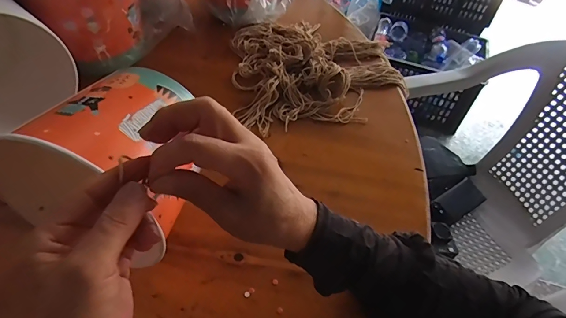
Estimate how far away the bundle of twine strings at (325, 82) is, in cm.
55.8
